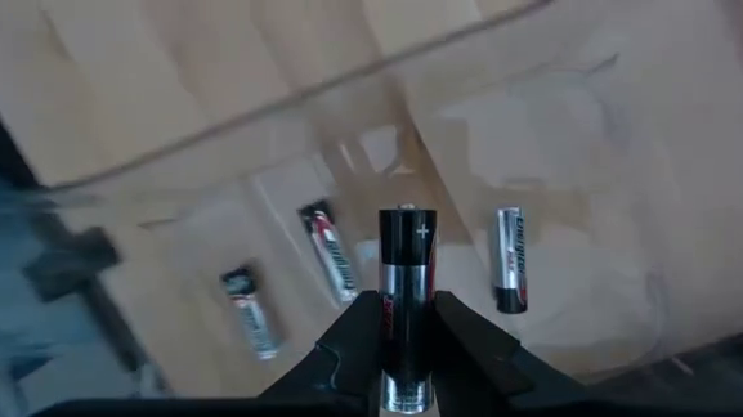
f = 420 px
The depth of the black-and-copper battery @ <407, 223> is 3.6 inches.
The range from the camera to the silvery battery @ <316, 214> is 8.1 inches.
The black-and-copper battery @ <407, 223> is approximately 0.4 inches in width.
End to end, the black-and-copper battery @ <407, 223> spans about 1.8 inches.
